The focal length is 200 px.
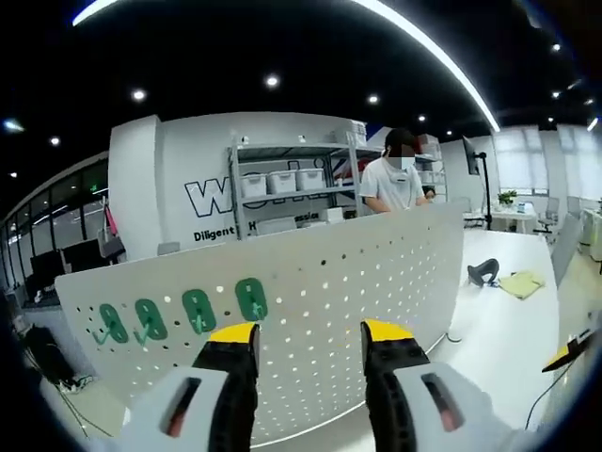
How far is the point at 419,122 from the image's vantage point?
3.65 m

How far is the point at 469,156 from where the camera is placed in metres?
1.26

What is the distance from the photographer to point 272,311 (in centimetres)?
18.1

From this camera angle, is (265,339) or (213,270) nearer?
(213,270)

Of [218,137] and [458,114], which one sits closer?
[218,137]

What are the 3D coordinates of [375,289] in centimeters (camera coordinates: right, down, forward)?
(9.0, 7.6, 23.9)

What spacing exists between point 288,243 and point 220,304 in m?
0.09

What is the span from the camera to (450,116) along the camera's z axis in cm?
313.9

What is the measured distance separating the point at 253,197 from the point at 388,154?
1.37 m

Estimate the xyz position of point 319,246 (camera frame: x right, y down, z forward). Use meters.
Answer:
(0.013, 0.015, 0.197)

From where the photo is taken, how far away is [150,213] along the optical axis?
1.75 metres

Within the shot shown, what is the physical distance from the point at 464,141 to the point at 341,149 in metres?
1.63

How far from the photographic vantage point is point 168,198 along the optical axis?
80.22 inches

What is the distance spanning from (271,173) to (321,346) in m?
2.04

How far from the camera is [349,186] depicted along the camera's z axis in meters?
2.53

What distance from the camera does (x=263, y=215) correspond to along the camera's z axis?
8.542 ft

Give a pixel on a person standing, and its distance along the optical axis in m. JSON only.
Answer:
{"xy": [392, 179], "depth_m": 1.378}

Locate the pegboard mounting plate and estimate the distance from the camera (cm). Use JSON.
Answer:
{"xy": [358, 282], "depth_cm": 22.5}

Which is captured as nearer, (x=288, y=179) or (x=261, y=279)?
(x=261, y=279)
